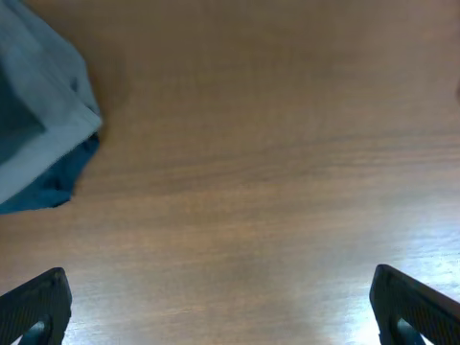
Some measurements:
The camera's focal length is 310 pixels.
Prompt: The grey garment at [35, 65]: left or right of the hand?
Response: left

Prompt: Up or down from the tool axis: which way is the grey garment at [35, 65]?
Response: up

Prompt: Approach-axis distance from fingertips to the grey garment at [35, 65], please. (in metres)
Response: 0.303

